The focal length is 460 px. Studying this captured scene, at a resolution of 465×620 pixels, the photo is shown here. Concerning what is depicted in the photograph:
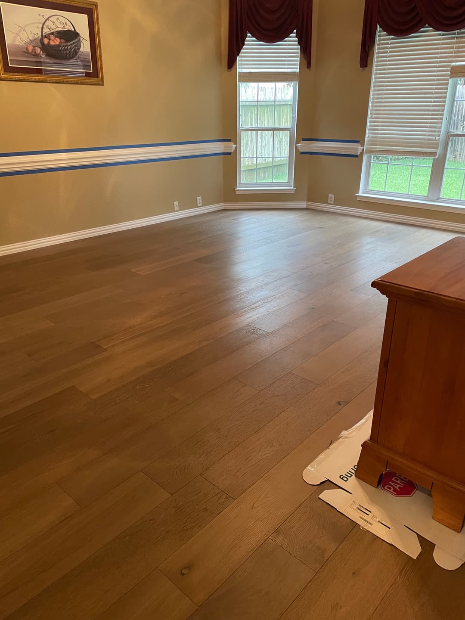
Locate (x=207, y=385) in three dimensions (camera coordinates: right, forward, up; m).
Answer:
(-0.13, 2.33, -0.39)

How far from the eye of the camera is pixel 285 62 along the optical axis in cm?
564

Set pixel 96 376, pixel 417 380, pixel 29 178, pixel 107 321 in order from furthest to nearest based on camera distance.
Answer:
pixel 29 178, pixel 107 321, pixel 96 376, pixel 417 380

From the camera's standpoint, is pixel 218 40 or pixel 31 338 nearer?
pixel 31 338

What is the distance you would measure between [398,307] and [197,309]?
1920 millimetres

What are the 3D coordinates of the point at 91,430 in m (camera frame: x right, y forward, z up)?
(-0.62, 2.01, -0.53)

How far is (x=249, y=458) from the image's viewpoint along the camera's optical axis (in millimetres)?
1854

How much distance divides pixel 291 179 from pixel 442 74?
2.12 meters

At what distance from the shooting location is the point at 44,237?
182 inches

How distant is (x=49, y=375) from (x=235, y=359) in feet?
3.29

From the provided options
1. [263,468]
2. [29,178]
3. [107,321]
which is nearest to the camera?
[263,468]

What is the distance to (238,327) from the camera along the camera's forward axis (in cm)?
296

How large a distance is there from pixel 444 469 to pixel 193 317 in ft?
6.27

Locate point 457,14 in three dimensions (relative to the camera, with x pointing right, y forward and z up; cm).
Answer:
(224, 454, 294)

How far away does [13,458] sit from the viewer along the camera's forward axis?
6.06 feet

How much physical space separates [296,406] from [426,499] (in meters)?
0.70

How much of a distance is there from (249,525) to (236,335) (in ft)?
4.65

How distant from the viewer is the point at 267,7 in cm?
531

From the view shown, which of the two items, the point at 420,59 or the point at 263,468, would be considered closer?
the point at 263,468

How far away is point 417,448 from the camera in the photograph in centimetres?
157

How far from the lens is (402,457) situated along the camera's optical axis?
1609 millimetres

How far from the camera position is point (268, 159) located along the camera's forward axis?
616 cm
